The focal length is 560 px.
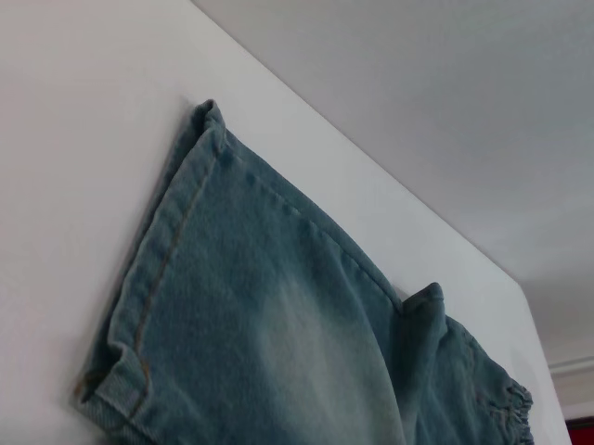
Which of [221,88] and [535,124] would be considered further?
[535,124]

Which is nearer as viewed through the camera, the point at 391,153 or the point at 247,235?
the point at 247,235

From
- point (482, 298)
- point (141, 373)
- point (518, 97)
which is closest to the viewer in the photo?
point (141, 373)

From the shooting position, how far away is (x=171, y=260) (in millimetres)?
249

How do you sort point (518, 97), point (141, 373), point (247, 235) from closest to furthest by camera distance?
point (141, 373), point (247, 235), point (518, 97)

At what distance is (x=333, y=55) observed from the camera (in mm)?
399

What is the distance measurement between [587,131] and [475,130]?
9.8 centimetres

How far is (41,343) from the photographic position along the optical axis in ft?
0.633

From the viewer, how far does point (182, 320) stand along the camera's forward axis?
0.800 ft

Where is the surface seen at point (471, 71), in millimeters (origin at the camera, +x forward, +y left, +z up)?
(424, -134, 114)

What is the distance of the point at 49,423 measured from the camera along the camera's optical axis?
7.31 inches

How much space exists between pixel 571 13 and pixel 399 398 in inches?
10.98

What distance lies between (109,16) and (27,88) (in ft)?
0.252

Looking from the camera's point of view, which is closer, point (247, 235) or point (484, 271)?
point (247, 235)

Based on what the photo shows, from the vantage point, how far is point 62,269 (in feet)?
0.689

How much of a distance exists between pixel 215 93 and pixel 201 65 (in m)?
0.018

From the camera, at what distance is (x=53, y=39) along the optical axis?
24.7cm

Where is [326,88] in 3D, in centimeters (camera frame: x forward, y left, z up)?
(42.9, -2.6, 10.4)

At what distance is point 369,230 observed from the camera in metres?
0.449

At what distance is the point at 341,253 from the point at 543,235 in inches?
15.59

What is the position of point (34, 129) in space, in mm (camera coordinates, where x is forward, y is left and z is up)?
(222, 100, 37)

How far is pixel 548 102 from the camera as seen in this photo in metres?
0.460

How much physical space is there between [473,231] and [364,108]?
26.6 cm
